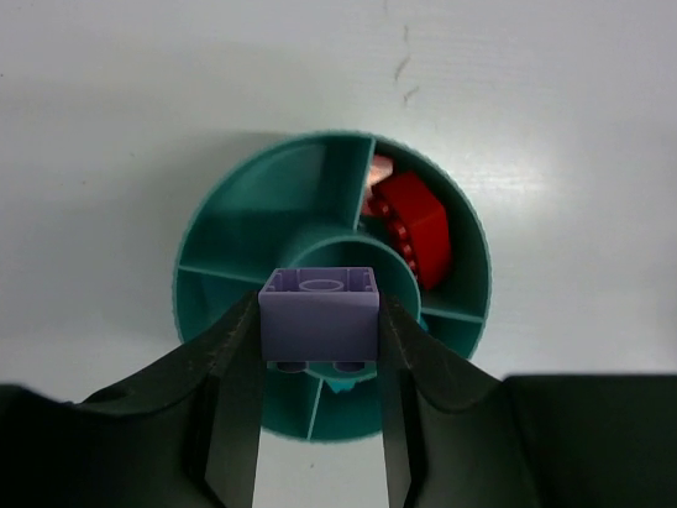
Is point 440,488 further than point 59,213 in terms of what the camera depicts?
No

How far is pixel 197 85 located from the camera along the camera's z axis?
0.931 feet

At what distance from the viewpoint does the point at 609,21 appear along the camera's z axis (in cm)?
31.3

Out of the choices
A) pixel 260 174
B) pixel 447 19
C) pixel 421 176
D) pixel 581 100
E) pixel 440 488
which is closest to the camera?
pixel 440 488

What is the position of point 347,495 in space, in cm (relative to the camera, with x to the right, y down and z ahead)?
(0.7, 17.3, 35.0)

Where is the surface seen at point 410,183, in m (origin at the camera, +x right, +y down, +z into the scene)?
(0.036, -0.035, 0.238)

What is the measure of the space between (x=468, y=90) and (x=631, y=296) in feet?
0.643

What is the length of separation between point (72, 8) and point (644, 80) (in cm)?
36.5

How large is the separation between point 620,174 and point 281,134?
238 mm

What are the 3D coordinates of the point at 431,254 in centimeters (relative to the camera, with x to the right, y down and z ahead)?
(4.7, 0.0, 24.4)

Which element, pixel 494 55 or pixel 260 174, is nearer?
pixel 260 174

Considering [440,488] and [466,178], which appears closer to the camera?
[440,488]

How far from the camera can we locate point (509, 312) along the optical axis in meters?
0.341

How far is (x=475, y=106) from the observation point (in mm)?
310

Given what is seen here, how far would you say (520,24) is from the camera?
30.5cm

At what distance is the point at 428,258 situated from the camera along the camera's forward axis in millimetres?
245

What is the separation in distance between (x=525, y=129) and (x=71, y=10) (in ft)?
0.934

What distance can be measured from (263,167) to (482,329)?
0.147 meters

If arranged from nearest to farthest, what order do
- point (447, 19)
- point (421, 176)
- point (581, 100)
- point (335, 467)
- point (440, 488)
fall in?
point (440, 488), point (421, 176), point (447, 19), point (581, 100), point (335, 467)

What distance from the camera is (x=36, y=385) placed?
30.4cm

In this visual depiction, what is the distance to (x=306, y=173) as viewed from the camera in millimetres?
282

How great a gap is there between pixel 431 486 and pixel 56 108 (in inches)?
11.68

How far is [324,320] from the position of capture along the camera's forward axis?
0.420ft
